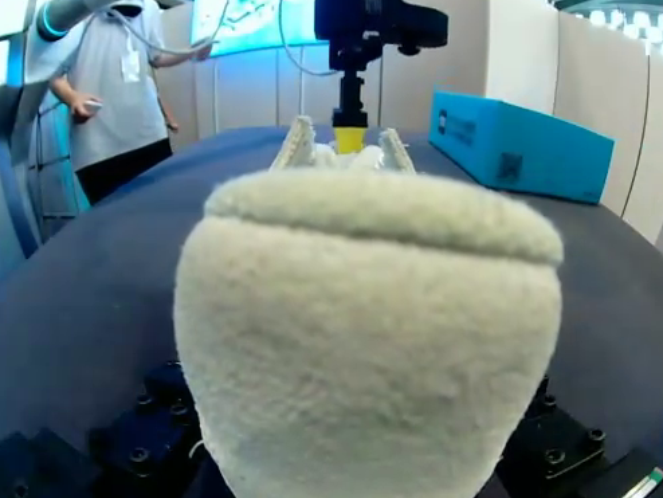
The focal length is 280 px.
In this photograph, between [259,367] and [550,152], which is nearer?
[259,367]

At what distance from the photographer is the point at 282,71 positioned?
1641 mm

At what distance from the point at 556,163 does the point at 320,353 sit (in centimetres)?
50.9

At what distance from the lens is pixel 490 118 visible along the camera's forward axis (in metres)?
0.350

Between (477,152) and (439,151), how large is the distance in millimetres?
200

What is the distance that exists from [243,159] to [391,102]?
1567 mm

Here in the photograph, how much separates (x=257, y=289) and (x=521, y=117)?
17.67 inches

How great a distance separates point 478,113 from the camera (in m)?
0.386

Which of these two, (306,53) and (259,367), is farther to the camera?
(306,53)

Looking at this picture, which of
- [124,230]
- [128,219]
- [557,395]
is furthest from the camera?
[128,219]

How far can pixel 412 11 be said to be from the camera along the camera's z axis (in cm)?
16.4

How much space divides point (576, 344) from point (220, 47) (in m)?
2.123

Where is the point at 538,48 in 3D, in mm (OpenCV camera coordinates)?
(1399, -1384, 1173)

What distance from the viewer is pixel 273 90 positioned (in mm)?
1713

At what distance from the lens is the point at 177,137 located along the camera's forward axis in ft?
6.078

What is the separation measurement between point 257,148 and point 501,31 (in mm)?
1675

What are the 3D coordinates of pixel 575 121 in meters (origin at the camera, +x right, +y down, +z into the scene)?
(1.782, -0.947, 1.344)

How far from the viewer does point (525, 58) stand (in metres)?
1.206

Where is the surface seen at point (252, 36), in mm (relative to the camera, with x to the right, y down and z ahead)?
(-520, -1336, 1375)

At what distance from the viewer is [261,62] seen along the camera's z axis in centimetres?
158.5

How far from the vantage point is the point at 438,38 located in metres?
0.183

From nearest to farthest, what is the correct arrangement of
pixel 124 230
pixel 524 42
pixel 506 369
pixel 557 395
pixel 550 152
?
1. pixel 506 369
2. pixel 557 395
3. pixel 124 230
4. pixel 550 152
5. pixel 524 42

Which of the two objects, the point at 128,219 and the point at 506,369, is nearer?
the point at 506,369
